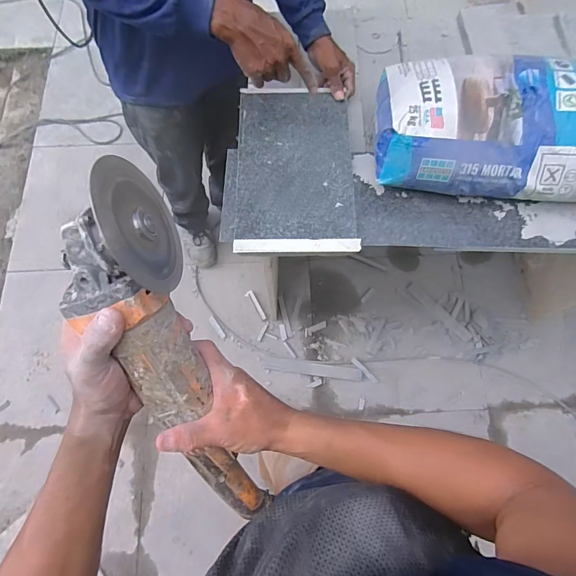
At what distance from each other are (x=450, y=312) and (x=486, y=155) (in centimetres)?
89.1

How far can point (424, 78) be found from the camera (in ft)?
2.121

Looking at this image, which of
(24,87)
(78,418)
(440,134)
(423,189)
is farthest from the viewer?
(24,87)

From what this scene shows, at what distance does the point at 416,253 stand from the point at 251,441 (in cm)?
131.6

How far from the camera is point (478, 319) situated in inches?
54.19

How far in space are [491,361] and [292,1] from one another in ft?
4.103

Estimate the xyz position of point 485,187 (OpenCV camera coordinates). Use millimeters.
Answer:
(335, -171, 647)

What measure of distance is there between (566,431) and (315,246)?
1.202 m

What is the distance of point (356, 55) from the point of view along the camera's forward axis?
856 millimetres

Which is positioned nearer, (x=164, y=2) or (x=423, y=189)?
(x=164, y=2)

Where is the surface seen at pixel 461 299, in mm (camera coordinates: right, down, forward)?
(646, 42, 1421)

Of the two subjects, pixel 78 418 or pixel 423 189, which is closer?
pixel 78 418

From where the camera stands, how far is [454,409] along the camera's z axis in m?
1.315

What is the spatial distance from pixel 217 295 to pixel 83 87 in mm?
1124

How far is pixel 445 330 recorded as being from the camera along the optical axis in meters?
1.379

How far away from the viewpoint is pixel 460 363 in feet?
4.452

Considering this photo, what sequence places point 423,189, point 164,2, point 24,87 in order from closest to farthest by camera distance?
point 164,2, point 423,189, point 24,87

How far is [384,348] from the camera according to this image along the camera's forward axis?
137.1 cm

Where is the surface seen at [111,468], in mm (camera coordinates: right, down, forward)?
(-159, 163, 344)

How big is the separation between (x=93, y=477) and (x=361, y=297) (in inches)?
47.22

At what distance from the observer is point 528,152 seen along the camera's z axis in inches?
24.63

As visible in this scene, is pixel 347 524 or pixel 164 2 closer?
pixel 347 524

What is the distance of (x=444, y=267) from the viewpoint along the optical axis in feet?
4.894
